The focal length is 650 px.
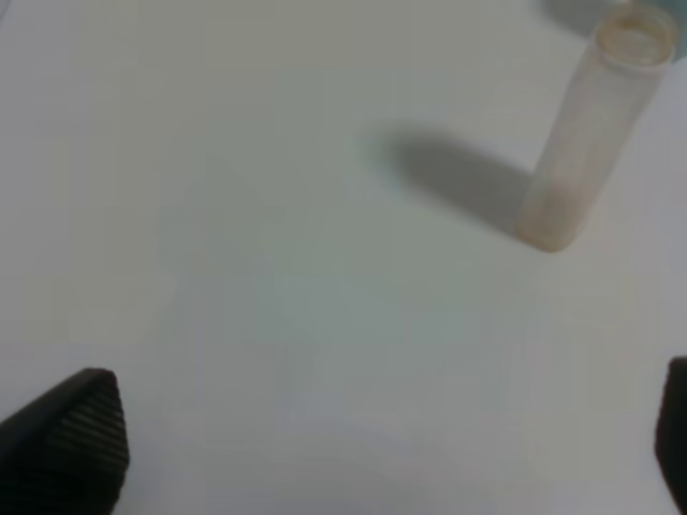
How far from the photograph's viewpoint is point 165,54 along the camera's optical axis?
47.2cm

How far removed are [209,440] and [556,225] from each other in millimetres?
222

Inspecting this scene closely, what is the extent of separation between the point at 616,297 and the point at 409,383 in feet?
0.43

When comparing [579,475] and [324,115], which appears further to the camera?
[324,115]

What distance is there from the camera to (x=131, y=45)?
477 millimetres

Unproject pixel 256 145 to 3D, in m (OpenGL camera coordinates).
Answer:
(-0.056, 0.071, -0.426)

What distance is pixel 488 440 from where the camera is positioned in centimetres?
32.5

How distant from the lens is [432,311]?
0.36 m

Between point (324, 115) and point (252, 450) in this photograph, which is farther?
point (324, 115)

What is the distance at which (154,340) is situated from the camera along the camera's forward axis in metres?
0.35

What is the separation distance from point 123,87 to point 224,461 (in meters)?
0.27

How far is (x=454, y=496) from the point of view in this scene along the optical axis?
0.31 meters

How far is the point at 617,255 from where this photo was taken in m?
0.38

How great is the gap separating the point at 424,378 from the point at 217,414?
4.24 inches

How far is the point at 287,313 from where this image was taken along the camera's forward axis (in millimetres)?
361

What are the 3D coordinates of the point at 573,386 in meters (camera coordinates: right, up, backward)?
(0.120, -0.069, -0.341)

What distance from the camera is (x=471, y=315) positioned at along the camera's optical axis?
0.36 metres

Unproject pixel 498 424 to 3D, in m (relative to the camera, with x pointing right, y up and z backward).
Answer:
(0.078, -0.086, -0.329)

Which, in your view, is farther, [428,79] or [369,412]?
[428,79]

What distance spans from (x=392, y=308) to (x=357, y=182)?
0.298ft

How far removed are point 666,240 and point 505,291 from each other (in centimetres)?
10.6
